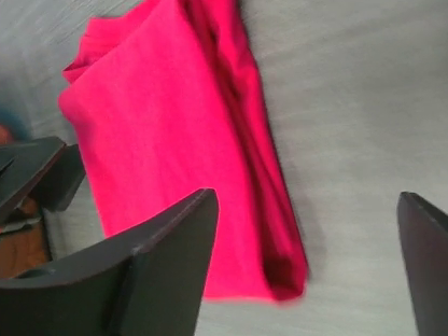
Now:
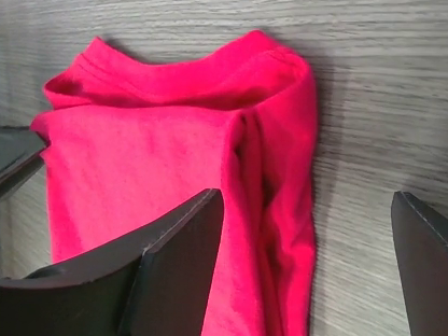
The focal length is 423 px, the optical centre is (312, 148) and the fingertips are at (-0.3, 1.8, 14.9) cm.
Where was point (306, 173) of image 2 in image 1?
[233, 13]
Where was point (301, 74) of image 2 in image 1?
out of view
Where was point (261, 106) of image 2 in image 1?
out of view
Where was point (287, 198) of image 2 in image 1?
[225, 33]
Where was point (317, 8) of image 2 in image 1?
out of view
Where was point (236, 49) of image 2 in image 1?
out of view
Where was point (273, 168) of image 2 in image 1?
[211, 16]
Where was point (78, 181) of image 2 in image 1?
[99, 123]
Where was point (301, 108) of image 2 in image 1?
out of view
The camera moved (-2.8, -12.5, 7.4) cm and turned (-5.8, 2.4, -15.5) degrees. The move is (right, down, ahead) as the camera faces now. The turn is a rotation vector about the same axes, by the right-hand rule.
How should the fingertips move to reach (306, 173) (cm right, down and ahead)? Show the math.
In image 1: (233, 13)
Lens distortion: small
With the camera's turn undone = (233, 13) rotated by (5.8, -2.4, 15.5) degrees = (258, -56)
Parallax in y = -56 − 173 = -229 px
Pixels from centre = -56 − 148 = -204 px
Depth = (focal length × move down − pixels from centre × move ahead) ÷ parallax = (423 × (-12.5) − (-204) × 7.4) ÷ (-229) = (-5287.5 − (-1509.6)) ÷ (-229) = -3777.9 ÷ (-229) = 16.5 cm
Right of the camera = (x − centre x) × depth ÷ focal length = (306 − 312) × 16.5 ÷ 423 = -0.2 cm
Down from the camera = (y − centre y) × depth ÷ focal length = (173 − 148) × 16.5 ÷ 423 = 1.0 cm
From the fingertips = (right, down, depth) − fingertips = (-0.2, 1.0, 16.5) − (-0.3, 1.8, 14.9) = (0.1, -0.8, 1.6) cm
Would closing now pinch that exact spot? no
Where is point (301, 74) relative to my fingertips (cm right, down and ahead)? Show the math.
In image 1: out of view, so can't triangulate
Depth by eye ≈ 15.7 cm
Right of the camera = (x − centre x) × depth ÷ focal length = (301 − 312) × 15.7 ÷ 423 = -0.4 cm
Down from the camera = (y − centre y) × depth ÷ focal length = (74 − 148) × 15.7 ÷ 423 = -2.7 cm
From the fingertips = (right, down, depth) − fingertips = (-0.4, -2.7, 15.7) − (-0.3, 1.8, 14.9) = (-0.1, -4.5, 0.8) cm
Would closing now pinch that exact spot? no
